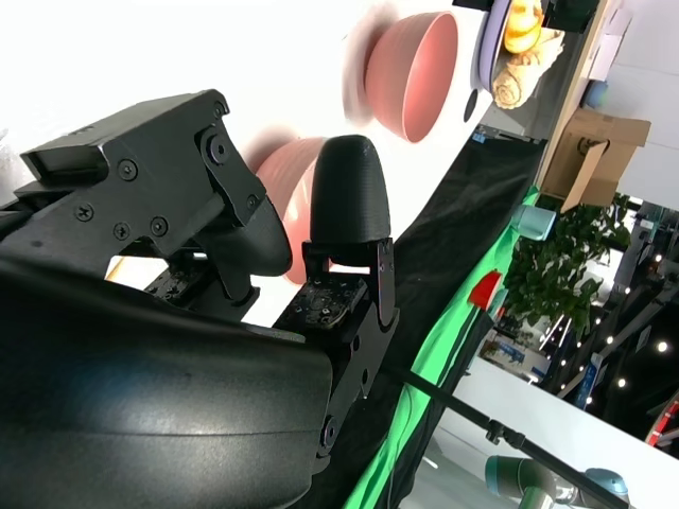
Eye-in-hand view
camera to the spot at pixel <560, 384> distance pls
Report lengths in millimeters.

The camera is 4358 mm from the spot at pixel <560, 384>.

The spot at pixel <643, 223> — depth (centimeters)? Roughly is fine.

Around 366 cm.

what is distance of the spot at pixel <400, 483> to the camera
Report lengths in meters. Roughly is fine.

Its depth is about 1.21 m.

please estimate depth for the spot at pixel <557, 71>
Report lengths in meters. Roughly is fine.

1.36 m, roughly.

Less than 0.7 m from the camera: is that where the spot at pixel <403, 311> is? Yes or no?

No.

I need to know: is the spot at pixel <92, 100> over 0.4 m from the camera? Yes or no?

No.

